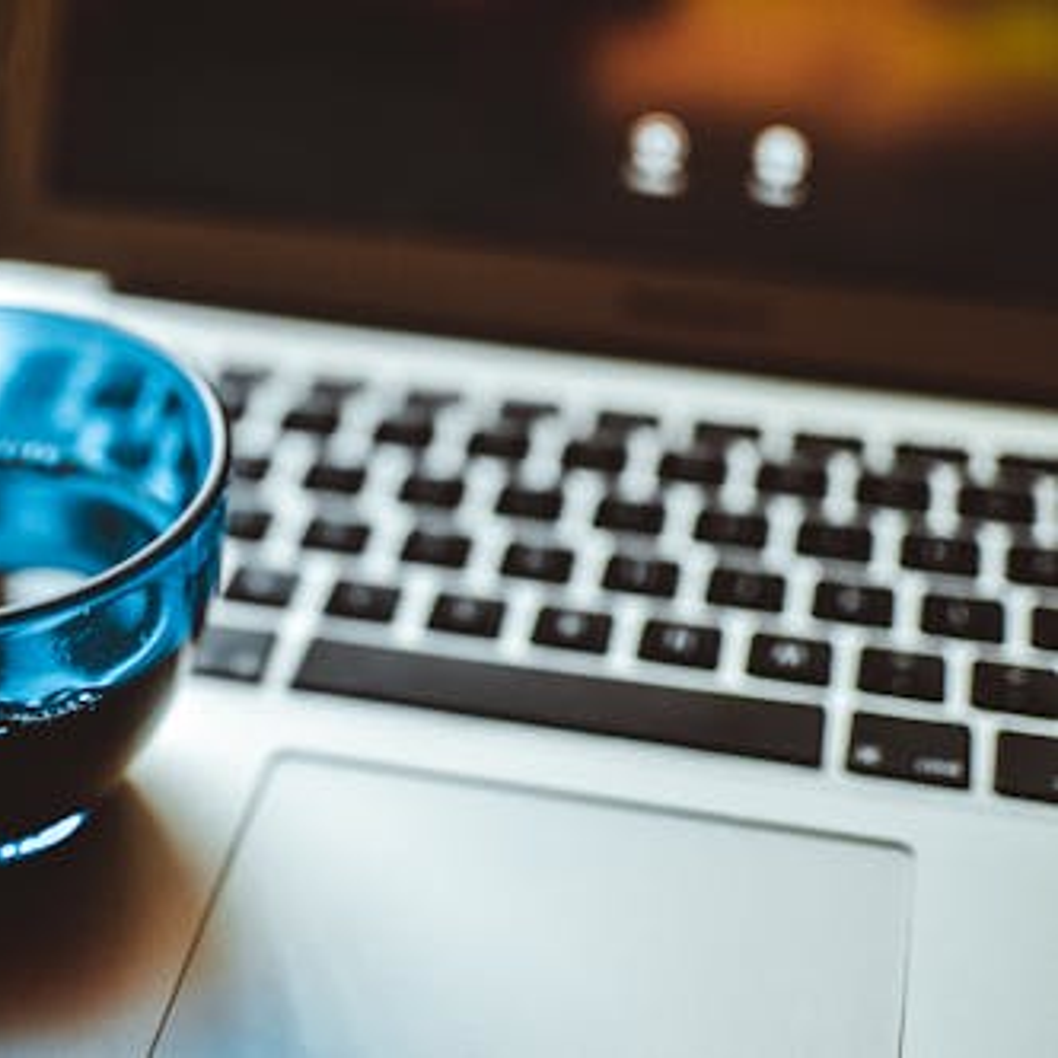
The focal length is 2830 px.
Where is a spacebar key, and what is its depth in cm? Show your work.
Pixel: (568, 702)
Opposite edges: (301, 664), (817, 734)
Size in the image = √((817 − 301)² + (734 − 664)²) = 521 px
Actual size ≈ 9.0 cm
Distance from the camera = focal length × actual size / size in the image = 2830 × 9.0 / 521 = 48.9 cm
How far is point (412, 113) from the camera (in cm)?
58.3
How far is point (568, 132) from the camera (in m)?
0.579
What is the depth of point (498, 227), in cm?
58.2
